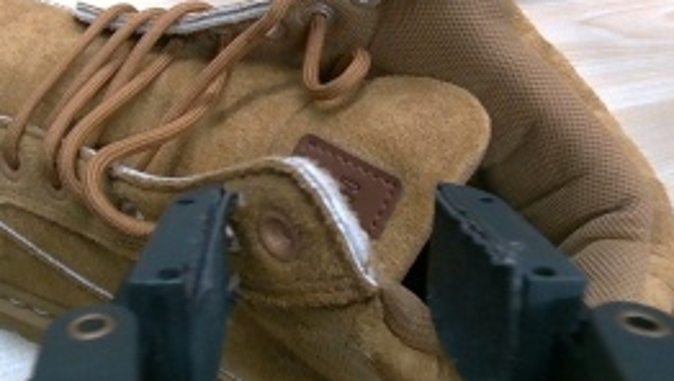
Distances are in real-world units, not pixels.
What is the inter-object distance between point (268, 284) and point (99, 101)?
0.074 metres

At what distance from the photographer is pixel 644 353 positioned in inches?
2.51

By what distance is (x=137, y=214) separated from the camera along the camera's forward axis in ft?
0.489

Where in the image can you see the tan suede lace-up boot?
(230, 178)

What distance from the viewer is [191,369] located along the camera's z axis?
72mm

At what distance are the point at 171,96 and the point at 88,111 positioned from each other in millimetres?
24

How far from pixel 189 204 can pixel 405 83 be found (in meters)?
0.079

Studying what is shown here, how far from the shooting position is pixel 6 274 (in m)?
0.168

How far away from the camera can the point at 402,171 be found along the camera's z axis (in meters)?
0.143

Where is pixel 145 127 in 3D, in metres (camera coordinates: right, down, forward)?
(-0.055, -0.018, 0.155)

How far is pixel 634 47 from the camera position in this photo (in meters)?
0.405

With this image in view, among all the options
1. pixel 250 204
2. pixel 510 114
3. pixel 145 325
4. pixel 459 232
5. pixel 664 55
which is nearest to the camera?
pixel 145 325

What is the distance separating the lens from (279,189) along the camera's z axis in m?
0.127

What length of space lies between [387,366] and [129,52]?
11.4cm

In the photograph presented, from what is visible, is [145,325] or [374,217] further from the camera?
[374,217]

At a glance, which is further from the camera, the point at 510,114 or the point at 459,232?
the point at 510,114

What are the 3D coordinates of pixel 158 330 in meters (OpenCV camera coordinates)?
(-0.023, 0.018, 0.070)

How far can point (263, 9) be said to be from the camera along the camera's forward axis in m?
0.153
